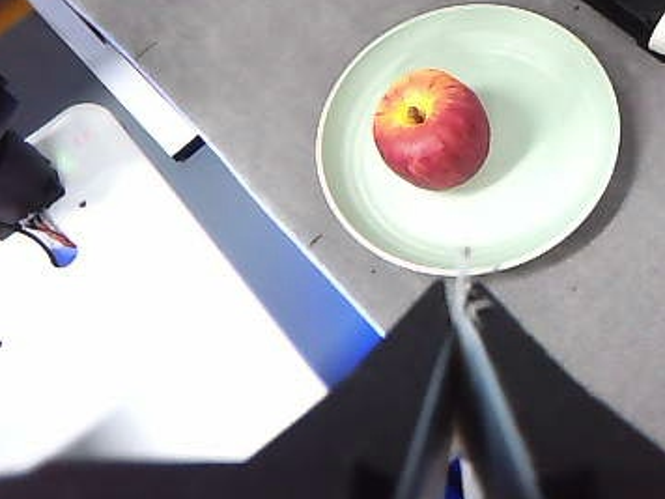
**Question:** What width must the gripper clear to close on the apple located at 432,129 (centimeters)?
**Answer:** 7.8 centimeters

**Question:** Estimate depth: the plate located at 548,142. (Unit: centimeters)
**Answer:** 55.6 centimeters

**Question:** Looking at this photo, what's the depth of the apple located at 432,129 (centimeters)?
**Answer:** 50.5 centimeters

